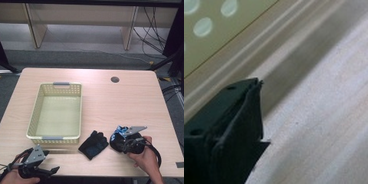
From the camera's point of view, how much farther is the spot at (217, 44) than the spot at (239, 163)? Answer in a sentence.
The depth of the spot at (217, 44) exceeds that of the spot at (239, 163) by 2.5in.
Kindly provide the distance between the spot at (350, 142) and the spot at (222, 77). Answer in a sentence.
The actual distance between the spot at (350, 142) and the spot at (222, 77) is close to 2.7in.
Answer this for the image: the spot at (350, 142) closer to the camera than the spot at (247, 141)?
No
Between the spot at (251, 138) and the spot at (295, 129), which is at greater depth? Answer in a sentence.
When the spot at (251, 138) and the spot at (295, 129) are compared by camera distance, the farther is the spot at (295, 129).
From where this photo was taken, how far away is the spot at (222, 77)? Answer in a sentence.
Seen from the camera, the spot at (222, 77) lies at a depth of 5.8in.
